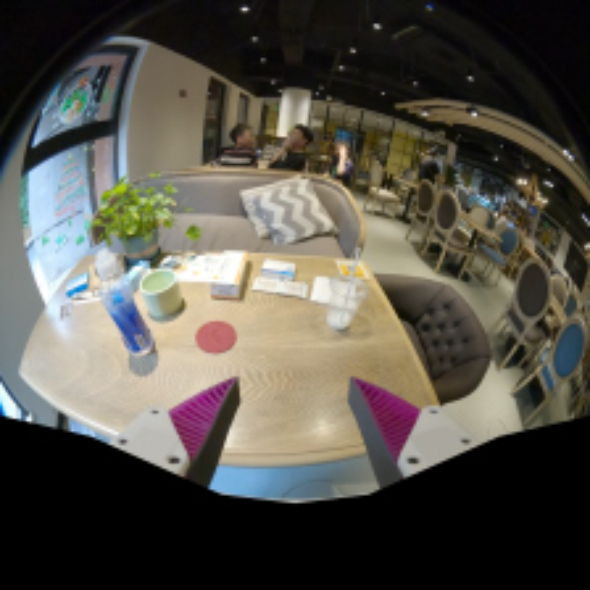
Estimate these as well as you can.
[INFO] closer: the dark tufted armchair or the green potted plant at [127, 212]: The green potted plant
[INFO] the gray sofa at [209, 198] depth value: 1.429 m
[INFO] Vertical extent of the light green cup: 0.078 m
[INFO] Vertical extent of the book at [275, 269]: 0.025 m
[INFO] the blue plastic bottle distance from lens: 0.297 m
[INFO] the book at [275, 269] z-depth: 0.666 m
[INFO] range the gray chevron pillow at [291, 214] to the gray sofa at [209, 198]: 0.619 m
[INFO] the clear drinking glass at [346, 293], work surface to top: 0.110 m
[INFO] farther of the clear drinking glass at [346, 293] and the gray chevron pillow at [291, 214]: The gray chevron pillow
